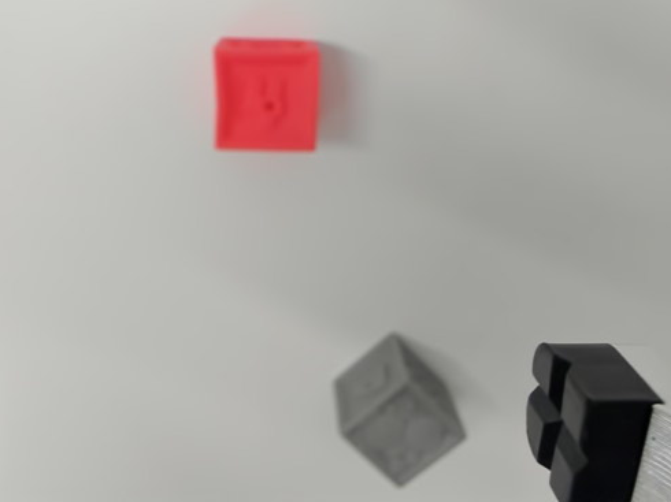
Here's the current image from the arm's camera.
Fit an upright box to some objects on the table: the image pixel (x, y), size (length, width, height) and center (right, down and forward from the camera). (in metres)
red cube: [267, 89]; [0.054, 0.052, 0.054]; [-0.037, -0.089, 0.372] m
gray cube: [393, 408]; [0.058, 0.057, 0.056]; [0.037, 0.093, 0.454] m

